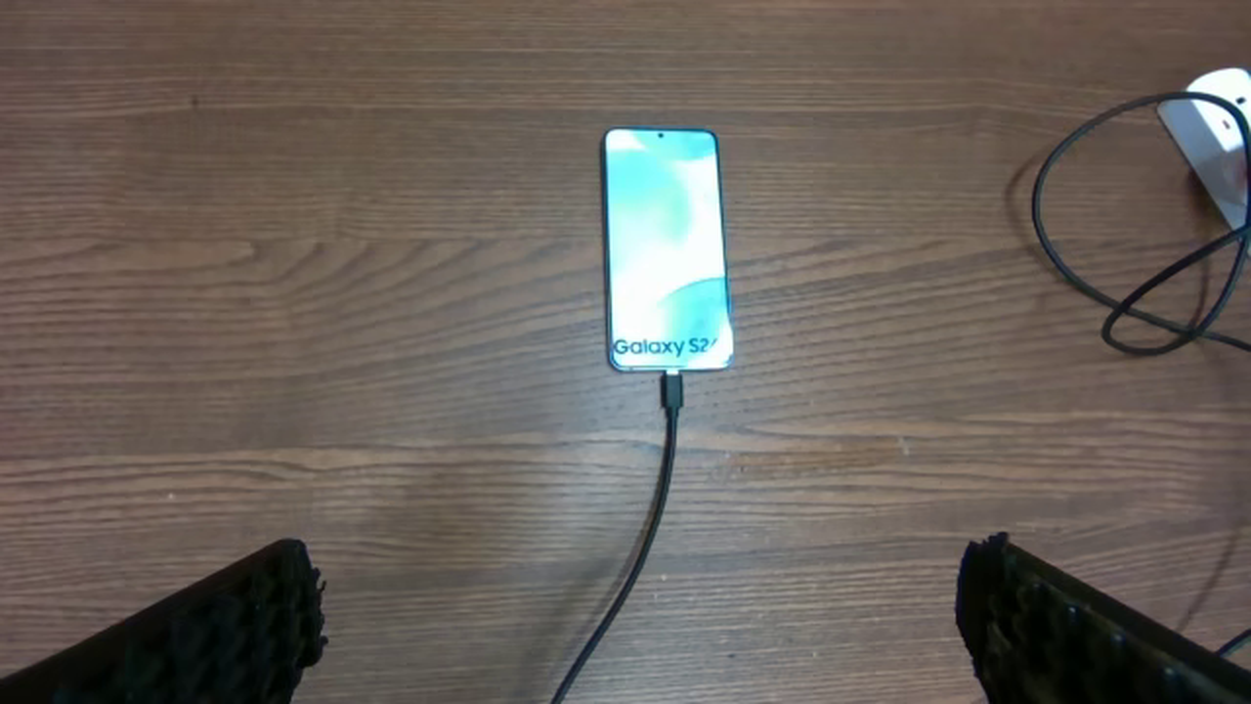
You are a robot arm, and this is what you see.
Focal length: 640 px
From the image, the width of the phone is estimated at 0.074 metres.
